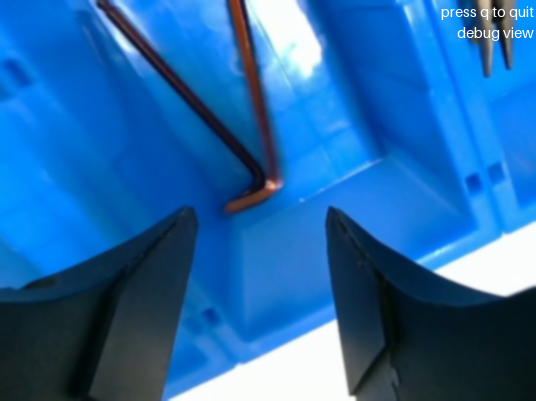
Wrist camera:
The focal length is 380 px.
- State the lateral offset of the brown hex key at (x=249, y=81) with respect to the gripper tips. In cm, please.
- 1.2 centimetres to the left
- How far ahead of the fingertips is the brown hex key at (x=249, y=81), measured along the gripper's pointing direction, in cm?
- around 12.5 centimetres
